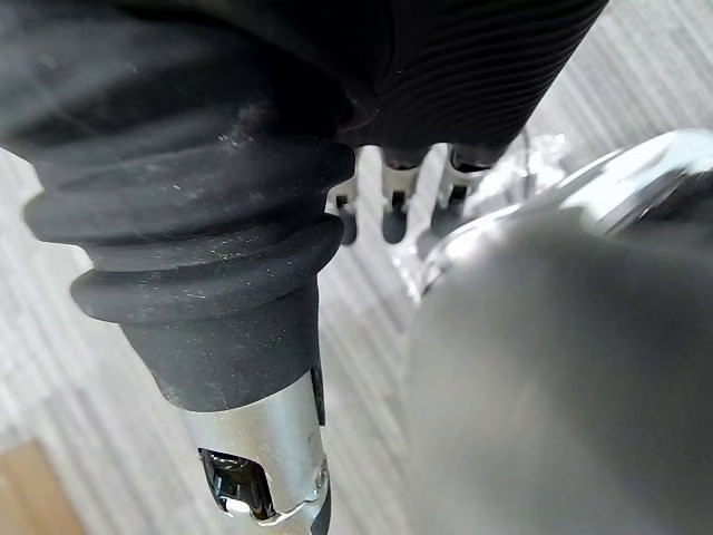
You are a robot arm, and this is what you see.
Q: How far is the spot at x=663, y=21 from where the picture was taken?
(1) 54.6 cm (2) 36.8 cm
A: 1
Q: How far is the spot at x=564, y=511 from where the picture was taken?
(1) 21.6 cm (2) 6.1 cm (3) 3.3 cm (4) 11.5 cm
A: 4
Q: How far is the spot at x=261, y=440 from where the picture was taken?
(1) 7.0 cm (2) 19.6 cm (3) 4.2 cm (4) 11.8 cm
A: 1
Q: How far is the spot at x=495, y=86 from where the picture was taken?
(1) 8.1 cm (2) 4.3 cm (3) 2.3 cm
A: 1
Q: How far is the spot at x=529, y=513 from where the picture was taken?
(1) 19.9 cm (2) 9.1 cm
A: 2
